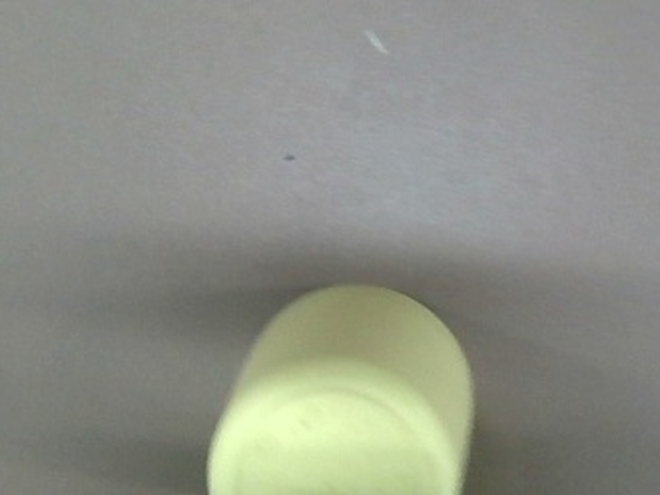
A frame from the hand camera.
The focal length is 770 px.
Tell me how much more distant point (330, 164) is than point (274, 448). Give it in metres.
0.078
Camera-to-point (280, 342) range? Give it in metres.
0.204
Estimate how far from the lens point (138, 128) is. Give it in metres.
0.258
